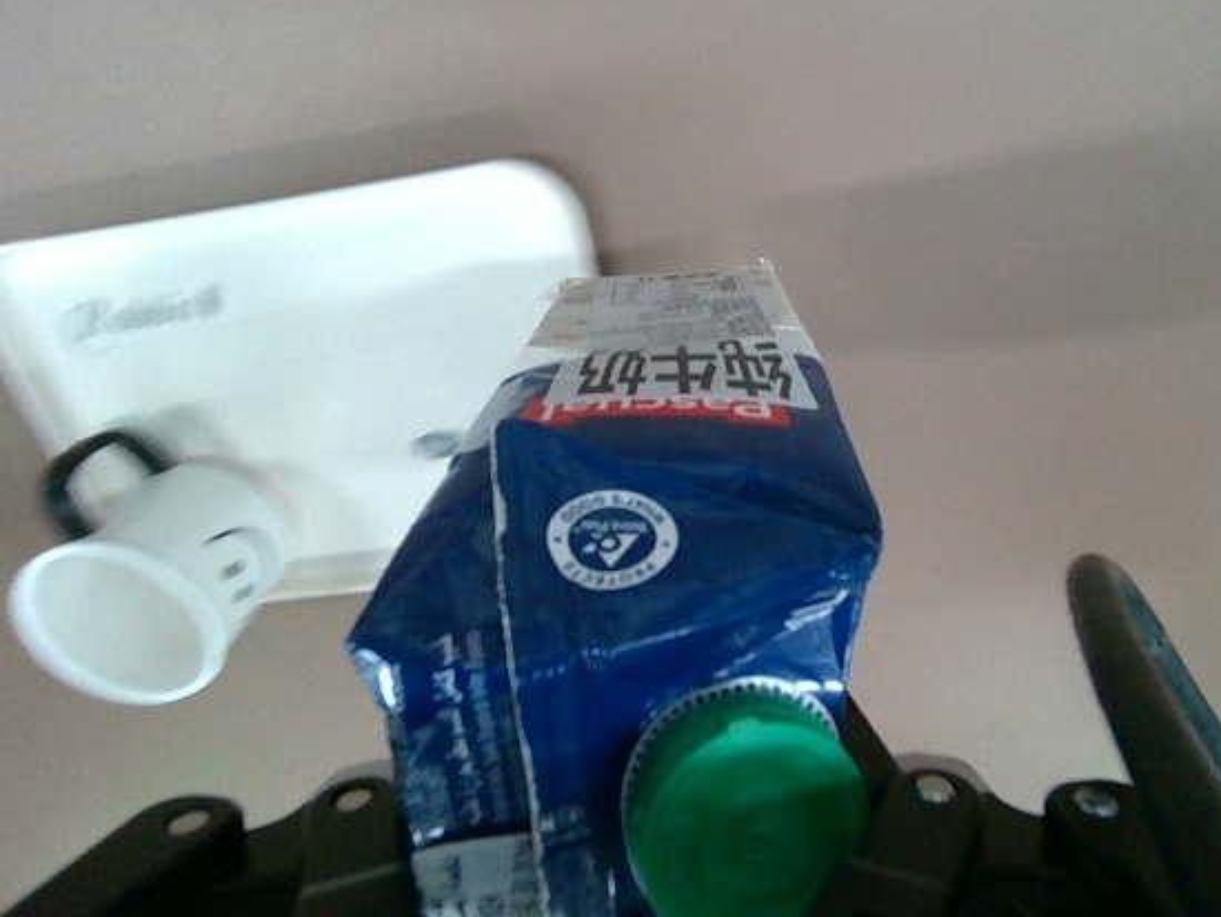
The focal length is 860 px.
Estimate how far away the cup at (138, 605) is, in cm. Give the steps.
Physical size ≈ 12.4 cm
Edge pixels: (109, 700), (184, 461)
Apparent size = √((184 − 109)² + (700 − 461)²) = 250 px
Depth = focal length × physical size ÷ apparent size = 860 × 12.4 ÷ 250 = 42.7 cm
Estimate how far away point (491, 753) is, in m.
0.112
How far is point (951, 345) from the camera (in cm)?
42.1
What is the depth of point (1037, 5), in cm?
35.3
